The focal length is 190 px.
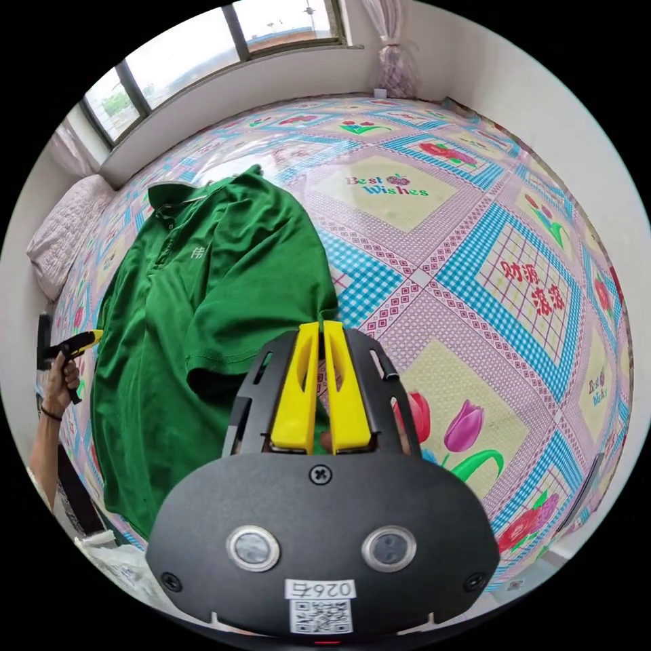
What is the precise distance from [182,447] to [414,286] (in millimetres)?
323

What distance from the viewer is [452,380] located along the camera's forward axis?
16.8 cm

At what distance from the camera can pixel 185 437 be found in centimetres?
15.4

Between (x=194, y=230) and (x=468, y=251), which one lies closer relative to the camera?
(x=468, y=251)

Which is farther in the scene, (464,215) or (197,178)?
(197,178)

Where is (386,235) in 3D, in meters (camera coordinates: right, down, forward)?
(0.079, -0.125, 0.229)

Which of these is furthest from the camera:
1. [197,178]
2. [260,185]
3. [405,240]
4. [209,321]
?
[197,178]

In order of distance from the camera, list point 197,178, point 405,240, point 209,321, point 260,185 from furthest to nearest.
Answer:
point 197,178 → point 260,185 → point 405,240 → point 209,321

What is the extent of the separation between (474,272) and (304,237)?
22.8 centimetres

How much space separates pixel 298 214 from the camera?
24.5 cm

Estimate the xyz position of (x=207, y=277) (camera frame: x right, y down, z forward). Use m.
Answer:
(-0.180, -0.077, 0.245)

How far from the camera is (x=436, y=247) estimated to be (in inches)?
8.49

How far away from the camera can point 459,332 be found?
7.13 inches

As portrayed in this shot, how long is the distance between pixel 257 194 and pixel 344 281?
24.8cm

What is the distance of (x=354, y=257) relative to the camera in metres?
0.223

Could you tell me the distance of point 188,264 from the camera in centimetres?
26.4

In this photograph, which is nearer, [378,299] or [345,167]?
[378,299]

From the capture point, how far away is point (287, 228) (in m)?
0.237

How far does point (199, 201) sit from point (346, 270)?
1.288 feet

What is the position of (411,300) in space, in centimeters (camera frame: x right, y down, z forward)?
(9.4, -3.3, 19.9)

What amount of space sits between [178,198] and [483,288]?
0.686m

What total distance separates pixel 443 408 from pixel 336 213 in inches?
11.24

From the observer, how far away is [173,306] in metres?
0.223
